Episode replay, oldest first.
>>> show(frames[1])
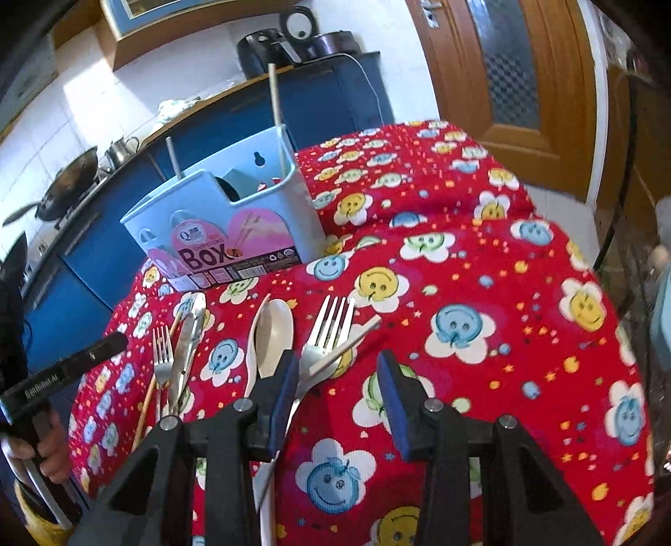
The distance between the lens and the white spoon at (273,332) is 16.2 cm.
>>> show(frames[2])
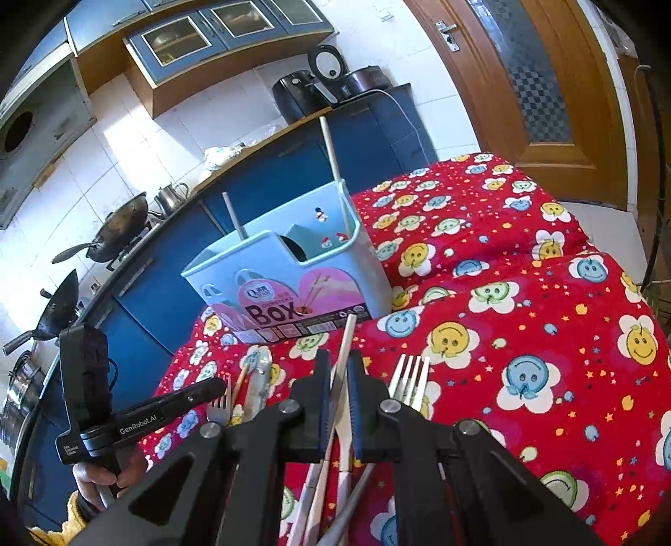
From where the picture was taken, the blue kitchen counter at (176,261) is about 63.1 cm away.
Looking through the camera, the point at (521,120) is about 77.6 cm away.
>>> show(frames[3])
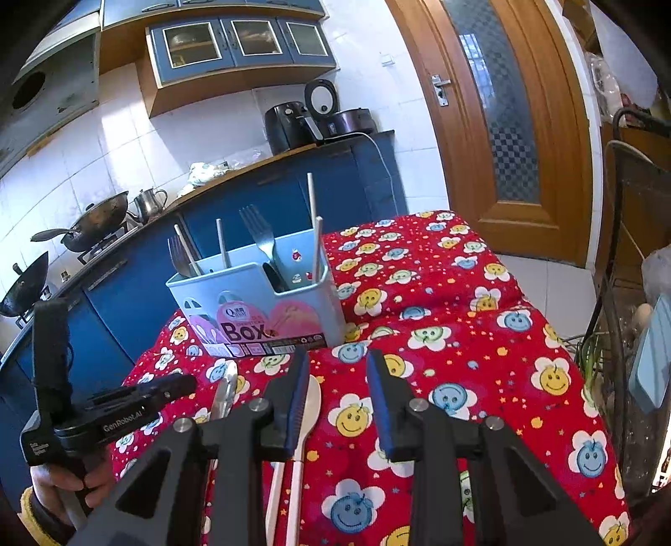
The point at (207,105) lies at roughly 97.8 cm from the camera.
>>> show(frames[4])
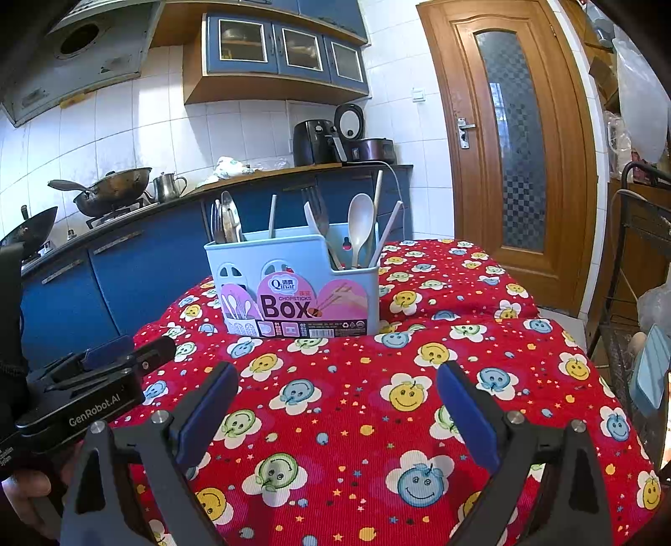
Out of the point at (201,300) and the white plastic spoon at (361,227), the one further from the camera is the point at (201,300).
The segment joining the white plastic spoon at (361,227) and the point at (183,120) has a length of 125.2 cm.
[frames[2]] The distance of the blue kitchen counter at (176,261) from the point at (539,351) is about 78.4 cm.
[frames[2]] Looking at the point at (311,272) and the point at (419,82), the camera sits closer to the point at (311,272).
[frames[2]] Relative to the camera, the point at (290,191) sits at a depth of 81.2 cm.
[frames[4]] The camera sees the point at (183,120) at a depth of 88.2 cm.
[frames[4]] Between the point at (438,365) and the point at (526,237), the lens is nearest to the point at (438,365).
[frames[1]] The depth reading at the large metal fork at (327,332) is 15.5 cm.
